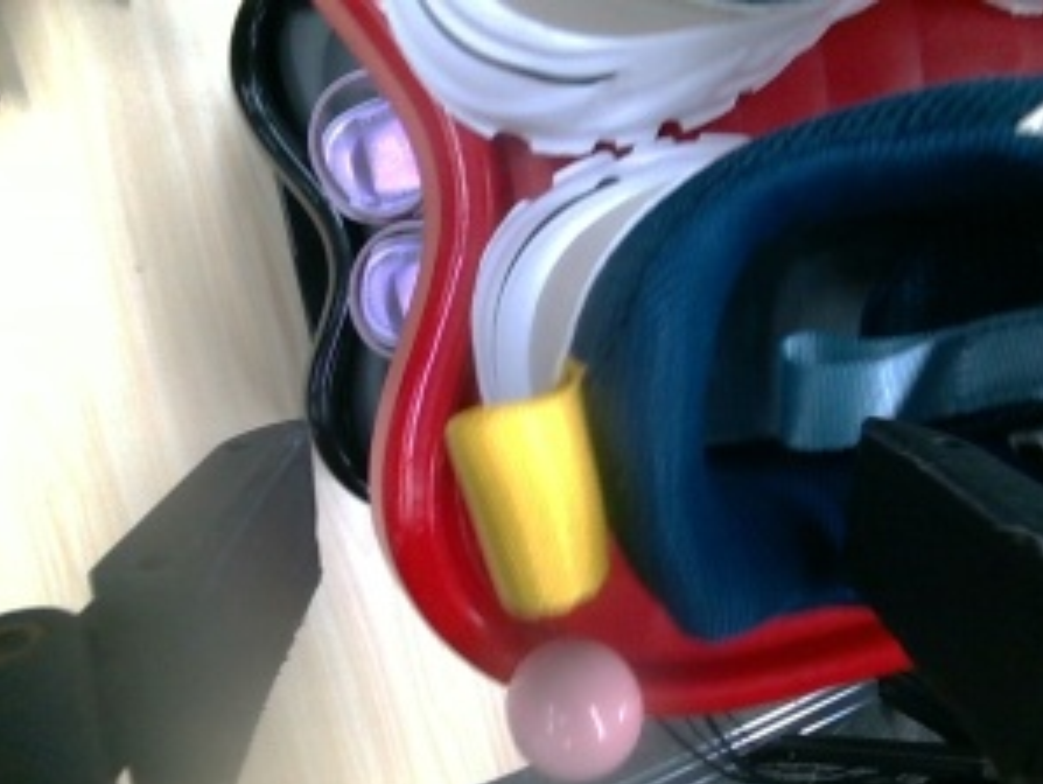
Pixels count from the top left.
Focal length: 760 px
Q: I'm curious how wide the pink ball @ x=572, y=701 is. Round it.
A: 3 centimeters
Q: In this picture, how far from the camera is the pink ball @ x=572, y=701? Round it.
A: 16 centimeters
